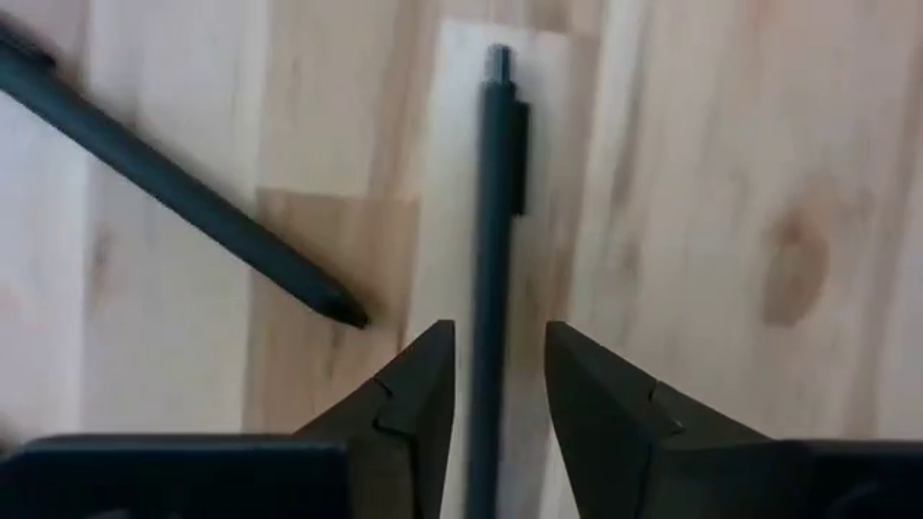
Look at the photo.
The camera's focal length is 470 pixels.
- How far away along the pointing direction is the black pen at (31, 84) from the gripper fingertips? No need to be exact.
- That'd be 0.03 m.
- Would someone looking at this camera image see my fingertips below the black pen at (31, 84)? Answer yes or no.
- Yes.
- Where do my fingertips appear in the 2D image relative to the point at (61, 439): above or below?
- In the 2D image, the fingertips are above the point at (61, 439).
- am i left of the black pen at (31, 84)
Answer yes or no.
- no
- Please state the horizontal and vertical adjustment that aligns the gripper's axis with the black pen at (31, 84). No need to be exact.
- Move the gripper 0.12 m to the left and 0.06 m up.
